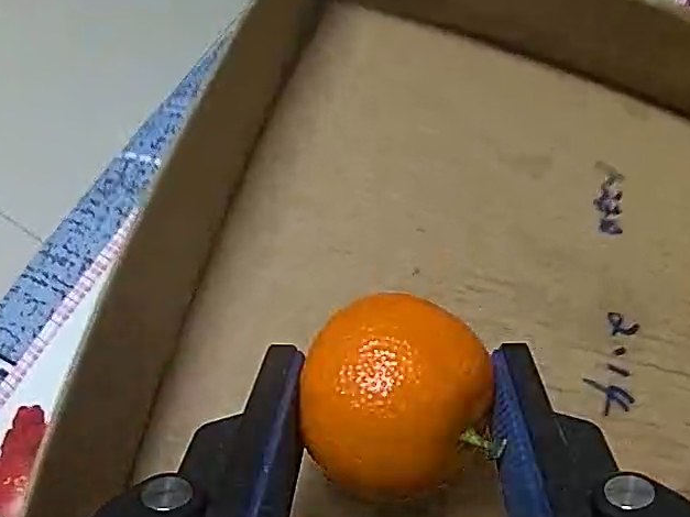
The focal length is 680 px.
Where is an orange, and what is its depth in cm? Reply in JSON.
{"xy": [395, 378], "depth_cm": 10.2}
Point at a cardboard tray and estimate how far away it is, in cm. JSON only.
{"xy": [419, 110], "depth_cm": 18.9}
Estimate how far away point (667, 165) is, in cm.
19.6
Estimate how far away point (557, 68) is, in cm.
20.6
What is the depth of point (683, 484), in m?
0.148
